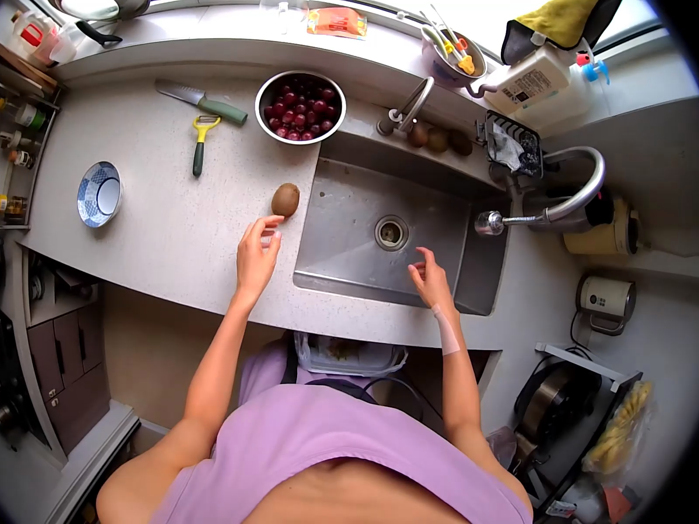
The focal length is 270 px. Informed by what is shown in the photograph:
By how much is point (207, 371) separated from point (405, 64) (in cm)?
65.6

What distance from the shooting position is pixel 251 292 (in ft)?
1.266

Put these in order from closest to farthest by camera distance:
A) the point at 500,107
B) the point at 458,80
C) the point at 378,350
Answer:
1. the point at 458,80
2. the point at 500,107
3. the point at 378,350

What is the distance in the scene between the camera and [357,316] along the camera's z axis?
58.7 cm

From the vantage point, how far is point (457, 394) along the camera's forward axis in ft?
1.298

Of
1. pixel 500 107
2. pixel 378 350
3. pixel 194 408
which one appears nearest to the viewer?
pixel 194 408

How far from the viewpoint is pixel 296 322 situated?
55.8 cm

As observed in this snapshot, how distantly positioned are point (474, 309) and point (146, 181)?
0.950m

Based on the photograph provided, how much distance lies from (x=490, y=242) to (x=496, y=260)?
67 millimetres

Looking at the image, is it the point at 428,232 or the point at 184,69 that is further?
the point at 428,232

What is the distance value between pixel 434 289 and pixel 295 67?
21.39 inches

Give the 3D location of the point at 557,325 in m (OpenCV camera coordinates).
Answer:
(0.765, 0.233, 0.739)

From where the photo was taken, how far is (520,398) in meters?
0.724

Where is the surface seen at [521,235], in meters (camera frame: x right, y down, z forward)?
(0.514, -0.073, 0.675)

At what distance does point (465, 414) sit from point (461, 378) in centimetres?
6.7

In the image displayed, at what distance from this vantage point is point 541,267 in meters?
0.703

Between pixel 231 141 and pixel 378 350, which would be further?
pixel 378 350

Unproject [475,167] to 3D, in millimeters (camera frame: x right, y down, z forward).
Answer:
(334, -242, 617)

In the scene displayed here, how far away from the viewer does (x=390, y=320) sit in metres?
0.604

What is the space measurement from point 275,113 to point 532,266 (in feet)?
2.670

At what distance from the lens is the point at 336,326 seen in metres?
0.580

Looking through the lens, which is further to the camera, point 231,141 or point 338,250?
point 338,250

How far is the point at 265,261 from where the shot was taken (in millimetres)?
404
